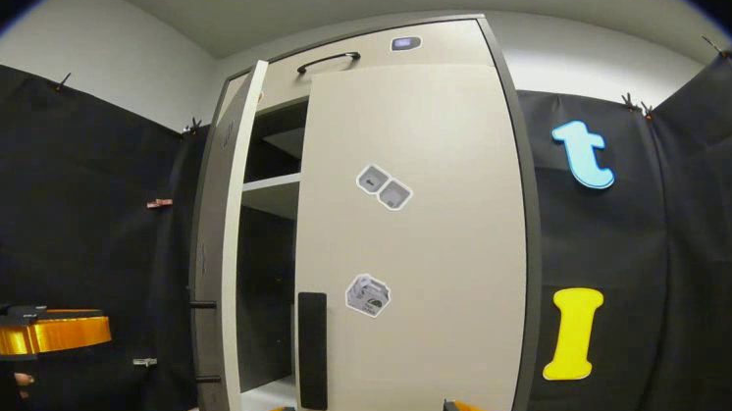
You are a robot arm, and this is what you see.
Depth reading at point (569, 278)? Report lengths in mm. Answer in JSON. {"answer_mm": 759}
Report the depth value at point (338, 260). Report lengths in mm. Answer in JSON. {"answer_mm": 304}
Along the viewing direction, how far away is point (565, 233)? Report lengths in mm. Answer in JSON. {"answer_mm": 801}
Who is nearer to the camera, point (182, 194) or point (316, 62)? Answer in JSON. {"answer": "point (316, 62)"}
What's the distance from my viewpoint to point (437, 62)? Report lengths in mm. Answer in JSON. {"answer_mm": 417}
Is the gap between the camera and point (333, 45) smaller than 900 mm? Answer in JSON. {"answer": true}
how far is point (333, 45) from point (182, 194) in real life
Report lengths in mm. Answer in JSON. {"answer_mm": 1022}
